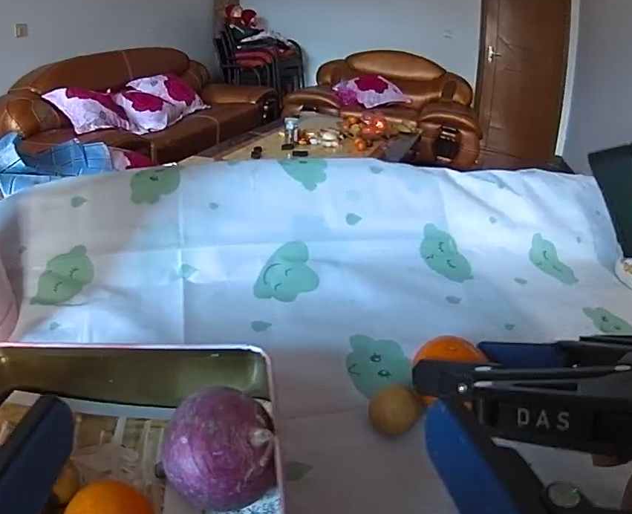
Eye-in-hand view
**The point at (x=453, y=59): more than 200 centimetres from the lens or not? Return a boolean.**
true

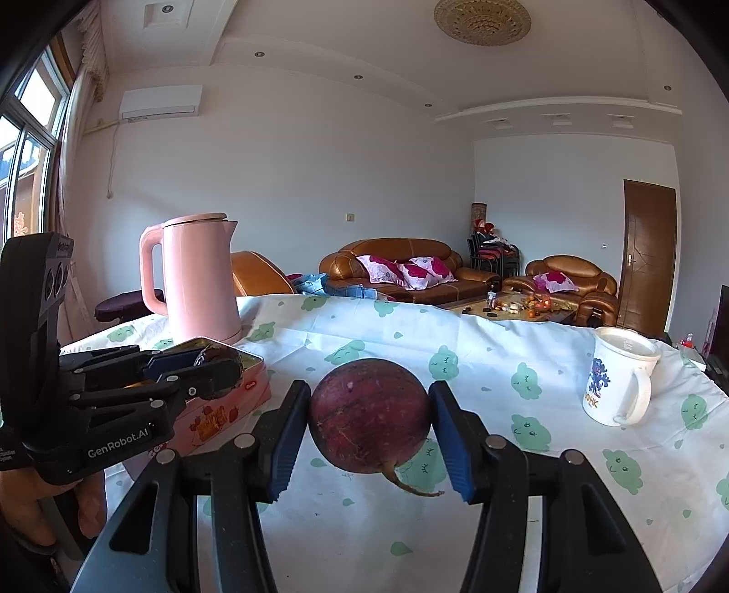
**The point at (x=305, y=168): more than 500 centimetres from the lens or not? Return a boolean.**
false

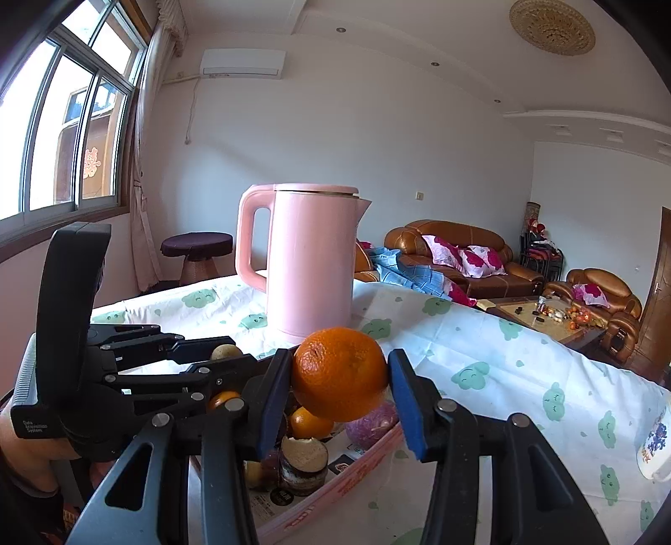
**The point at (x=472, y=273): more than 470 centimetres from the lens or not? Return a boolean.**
false

